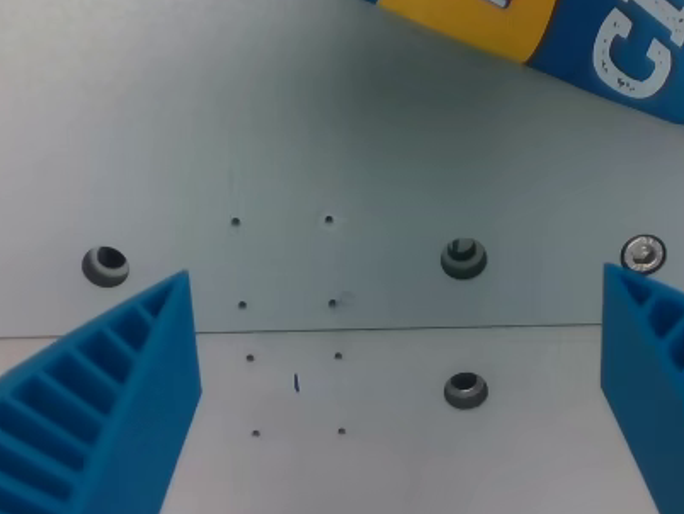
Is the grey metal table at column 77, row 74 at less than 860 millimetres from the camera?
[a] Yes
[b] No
a
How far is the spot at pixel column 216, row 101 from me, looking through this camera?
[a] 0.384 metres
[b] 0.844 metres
a
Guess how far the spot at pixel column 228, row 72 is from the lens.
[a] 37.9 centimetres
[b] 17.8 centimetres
a
